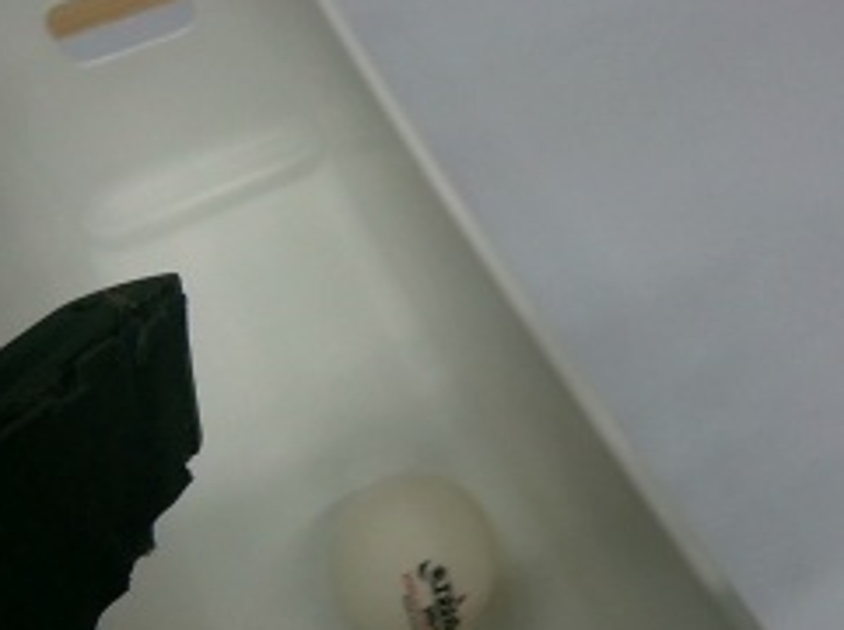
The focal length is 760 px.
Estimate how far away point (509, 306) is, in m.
0.14
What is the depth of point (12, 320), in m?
0.17
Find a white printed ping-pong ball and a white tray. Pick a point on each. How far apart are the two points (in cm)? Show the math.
White printed ping-pong ball: at (411, 533), depth ≈ 17.1 cm
White tray: at (204, 155), depth ≈ 27.2 cm
Offset across the image ≈ 13.3 cm
Depth offset = 27.2 − 17.1 = 10.1 cm
Straight-line distance = √(offset across the image² + depth offset²) = √(13.3² + 10.1²) = 16.7 cm
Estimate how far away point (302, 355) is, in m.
0.23
